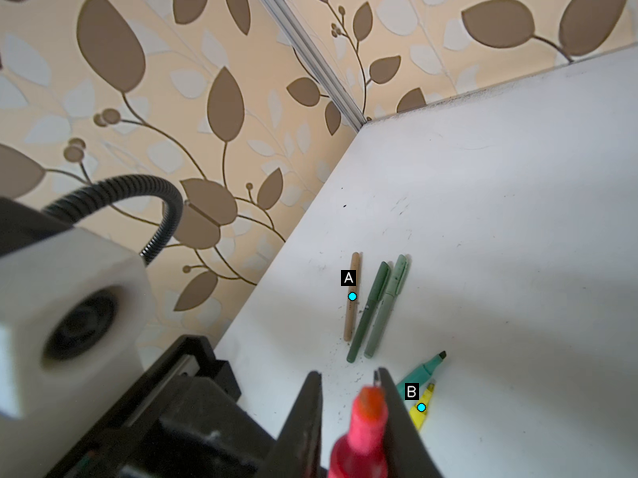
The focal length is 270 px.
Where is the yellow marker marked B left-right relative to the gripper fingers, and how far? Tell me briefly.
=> Best guess: 7 cm right.
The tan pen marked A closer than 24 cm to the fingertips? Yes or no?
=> no
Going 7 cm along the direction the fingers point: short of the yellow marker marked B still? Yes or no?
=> yes
